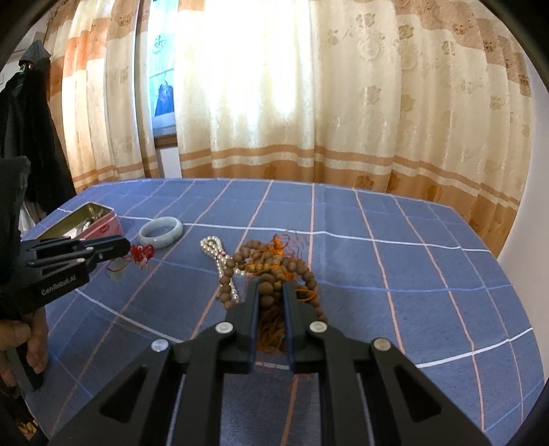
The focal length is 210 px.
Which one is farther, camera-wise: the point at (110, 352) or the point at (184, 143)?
the point at (184, 143)
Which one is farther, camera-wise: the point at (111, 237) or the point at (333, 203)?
the point at (333, 203)
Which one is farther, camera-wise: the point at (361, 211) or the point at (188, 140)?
the point at (188, 140)
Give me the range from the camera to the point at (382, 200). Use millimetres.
approximately 382 millimetres
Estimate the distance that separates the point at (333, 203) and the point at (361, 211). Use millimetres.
approximately 54 millimetres
